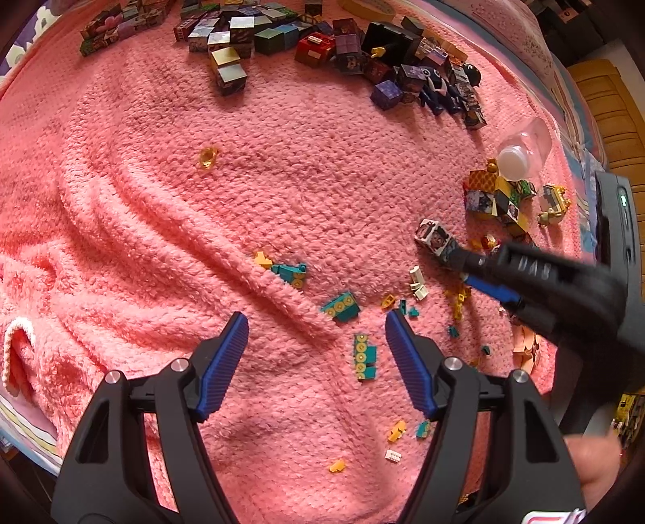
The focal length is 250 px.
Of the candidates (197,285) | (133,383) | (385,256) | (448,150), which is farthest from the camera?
(448,150)

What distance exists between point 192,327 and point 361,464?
15.3cm

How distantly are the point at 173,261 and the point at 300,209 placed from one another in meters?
0.087

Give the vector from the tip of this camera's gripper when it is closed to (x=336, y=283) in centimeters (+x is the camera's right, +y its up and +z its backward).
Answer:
(1.2, 1.7, -3.4)

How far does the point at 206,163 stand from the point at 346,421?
0.661 ft

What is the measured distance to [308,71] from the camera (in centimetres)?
18.6

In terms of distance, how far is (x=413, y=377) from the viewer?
0.079 m

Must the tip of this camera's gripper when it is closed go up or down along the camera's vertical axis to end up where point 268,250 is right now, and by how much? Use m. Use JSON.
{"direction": "up", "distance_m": 0.039}

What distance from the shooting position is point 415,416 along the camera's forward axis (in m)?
0.164

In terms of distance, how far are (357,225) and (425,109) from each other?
16.0 cm

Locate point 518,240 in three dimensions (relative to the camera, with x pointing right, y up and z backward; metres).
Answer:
(0.237, 0.020, -0.224)

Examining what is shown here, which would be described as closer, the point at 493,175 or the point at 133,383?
the point at 133,383

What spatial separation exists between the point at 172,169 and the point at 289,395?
17.5 cm

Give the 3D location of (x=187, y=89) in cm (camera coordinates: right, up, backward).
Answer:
(-11.0, 14.1, -15.3)

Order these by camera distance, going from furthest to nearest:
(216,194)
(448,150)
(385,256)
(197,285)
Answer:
(448,150) → (385,256) → (216,194) → (197,285)

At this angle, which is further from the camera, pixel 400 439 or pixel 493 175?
pixel 493 175

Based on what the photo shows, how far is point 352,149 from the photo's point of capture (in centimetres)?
17.8

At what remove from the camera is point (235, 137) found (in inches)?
6.25

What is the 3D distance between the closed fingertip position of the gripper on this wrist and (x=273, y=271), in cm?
4.3

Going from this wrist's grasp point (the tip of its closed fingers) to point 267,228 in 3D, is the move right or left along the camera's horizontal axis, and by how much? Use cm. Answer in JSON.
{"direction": "left", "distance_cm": 3.2}

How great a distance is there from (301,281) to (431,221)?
11.2 centimetres

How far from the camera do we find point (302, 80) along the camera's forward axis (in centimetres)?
18.3

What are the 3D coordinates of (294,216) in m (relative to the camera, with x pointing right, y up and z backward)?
(-0.016, 0.027, -0.161)

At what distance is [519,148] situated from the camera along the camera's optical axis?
19.4 centimetres

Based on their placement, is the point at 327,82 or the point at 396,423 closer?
the point at 396,423

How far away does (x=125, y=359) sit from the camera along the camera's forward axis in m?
0.099

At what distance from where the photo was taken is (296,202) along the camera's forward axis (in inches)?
6.45
